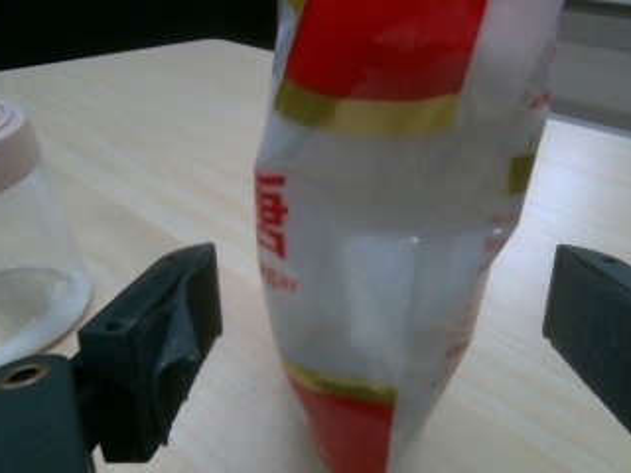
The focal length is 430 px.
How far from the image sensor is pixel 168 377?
0.240ft

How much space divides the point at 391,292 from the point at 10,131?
6.05 inches

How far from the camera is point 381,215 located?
0.085 metres

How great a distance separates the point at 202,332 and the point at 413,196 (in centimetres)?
4.9

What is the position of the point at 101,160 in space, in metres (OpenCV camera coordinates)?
(-0.173, -0.062, 0.359)

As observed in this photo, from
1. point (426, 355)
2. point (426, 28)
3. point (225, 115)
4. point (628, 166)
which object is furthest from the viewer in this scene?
point (225, 115)

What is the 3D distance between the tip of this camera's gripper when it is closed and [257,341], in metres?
0.107

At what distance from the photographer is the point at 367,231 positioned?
0.287 ft

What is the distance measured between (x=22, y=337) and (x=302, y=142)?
16.6cm

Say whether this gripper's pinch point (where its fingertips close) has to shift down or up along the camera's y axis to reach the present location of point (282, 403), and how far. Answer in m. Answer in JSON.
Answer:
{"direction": "down", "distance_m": 0.061}

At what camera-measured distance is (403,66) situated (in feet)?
0.224

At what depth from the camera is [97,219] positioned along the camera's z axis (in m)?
0.288

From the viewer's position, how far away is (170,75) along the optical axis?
55.1cm

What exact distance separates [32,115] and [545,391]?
1.631ft

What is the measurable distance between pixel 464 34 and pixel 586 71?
1313 mm

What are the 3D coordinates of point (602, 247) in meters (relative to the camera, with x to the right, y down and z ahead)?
(0.176, 0.007, 0.250)

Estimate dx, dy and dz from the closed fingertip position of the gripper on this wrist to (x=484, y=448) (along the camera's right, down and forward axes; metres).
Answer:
(0.047, 0.073, 0.044)

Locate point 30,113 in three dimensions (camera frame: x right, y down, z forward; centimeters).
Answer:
(-28.3, -12.3, 44.4)

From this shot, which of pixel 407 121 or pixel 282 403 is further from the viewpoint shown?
pixel 282 403

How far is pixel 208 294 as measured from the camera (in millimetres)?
89

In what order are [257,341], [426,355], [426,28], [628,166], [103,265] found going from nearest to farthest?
[426,28] < [426,355] < [257,341] < [103,265] < [628,166]

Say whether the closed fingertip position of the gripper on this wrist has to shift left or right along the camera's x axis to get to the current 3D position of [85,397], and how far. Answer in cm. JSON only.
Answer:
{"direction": "left", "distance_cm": 5.0}

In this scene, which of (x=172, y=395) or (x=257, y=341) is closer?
(x=172, y=395)

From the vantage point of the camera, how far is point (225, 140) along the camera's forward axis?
1.266ft

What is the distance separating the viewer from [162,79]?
53.6cm

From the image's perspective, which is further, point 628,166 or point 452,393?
point 628,166

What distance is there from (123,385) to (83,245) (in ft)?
0.739
